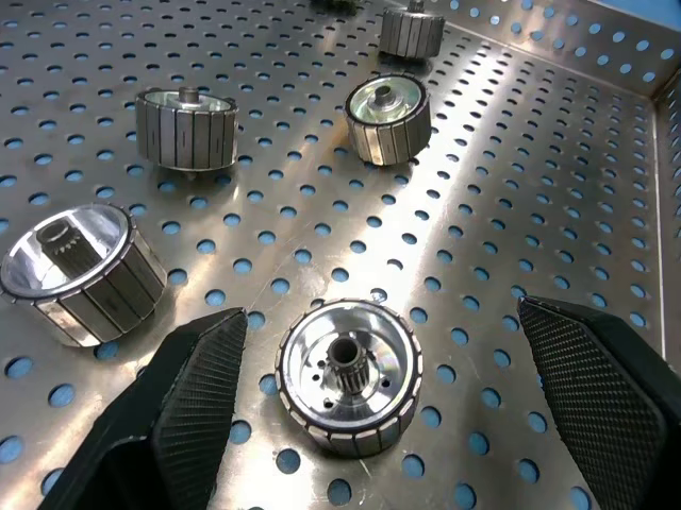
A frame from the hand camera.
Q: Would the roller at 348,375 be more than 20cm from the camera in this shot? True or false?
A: false
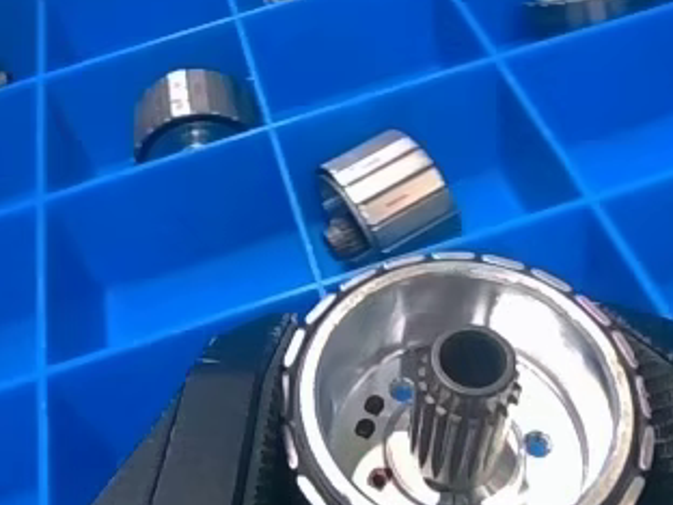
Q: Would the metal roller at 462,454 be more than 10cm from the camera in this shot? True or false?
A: false
